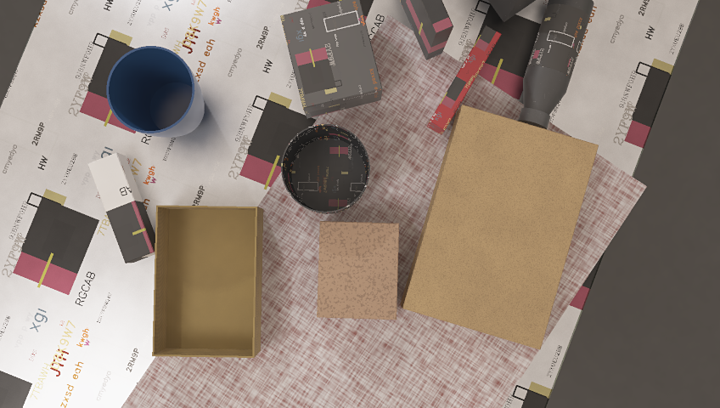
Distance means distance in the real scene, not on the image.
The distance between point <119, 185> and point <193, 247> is 95 mm.
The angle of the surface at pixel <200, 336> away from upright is 90 degrees.
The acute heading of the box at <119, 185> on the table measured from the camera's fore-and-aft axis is 21 degrees.
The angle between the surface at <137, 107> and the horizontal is 82 degrees.
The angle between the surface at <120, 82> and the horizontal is 86 degrees.
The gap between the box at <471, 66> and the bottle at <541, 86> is 36 mm.
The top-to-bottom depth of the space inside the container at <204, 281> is 48 mm.
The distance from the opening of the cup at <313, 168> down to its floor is 75 mm.
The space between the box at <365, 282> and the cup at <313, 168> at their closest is 7 mm.
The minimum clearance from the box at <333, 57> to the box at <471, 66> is 54 mm.
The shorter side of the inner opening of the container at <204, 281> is 94 mm.
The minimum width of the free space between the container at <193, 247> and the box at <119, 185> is 6 mm.
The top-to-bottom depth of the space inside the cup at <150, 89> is 100 mm.
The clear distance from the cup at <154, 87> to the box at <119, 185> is 37 mm.
